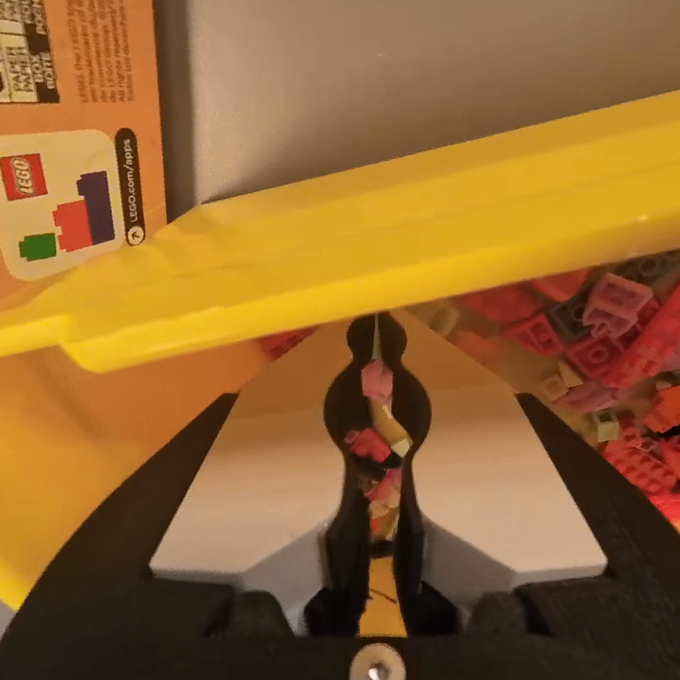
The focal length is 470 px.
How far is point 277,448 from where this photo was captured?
8.4 cm

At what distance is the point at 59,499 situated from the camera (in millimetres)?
85

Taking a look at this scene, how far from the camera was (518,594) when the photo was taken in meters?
0.06

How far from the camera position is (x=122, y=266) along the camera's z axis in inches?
3.38

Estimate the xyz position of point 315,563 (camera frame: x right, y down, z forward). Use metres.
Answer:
(-0.003, 0.033, 0.068)

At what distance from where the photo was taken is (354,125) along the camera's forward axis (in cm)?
13.2

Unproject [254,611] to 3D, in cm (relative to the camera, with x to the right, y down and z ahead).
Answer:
(-1.0, 3.4, 5.9)

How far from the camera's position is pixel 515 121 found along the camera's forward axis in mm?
129

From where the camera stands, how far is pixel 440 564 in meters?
0.07

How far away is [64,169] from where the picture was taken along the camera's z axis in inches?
4.26

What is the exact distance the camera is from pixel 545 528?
66mm

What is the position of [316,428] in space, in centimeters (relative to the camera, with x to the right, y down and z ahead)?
(-0.3, 1.7, 8.8)
